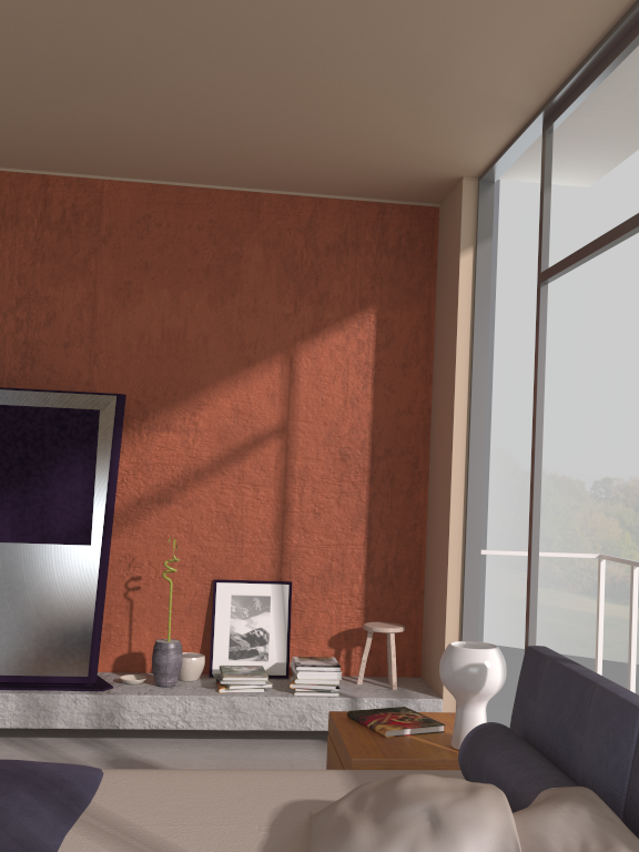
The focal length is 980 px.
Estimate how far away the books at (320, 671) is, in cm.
546.1
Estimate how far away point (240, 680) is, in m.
5.41
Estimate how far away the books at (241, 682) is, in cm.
543.8
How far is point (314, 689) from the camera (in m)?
5.45
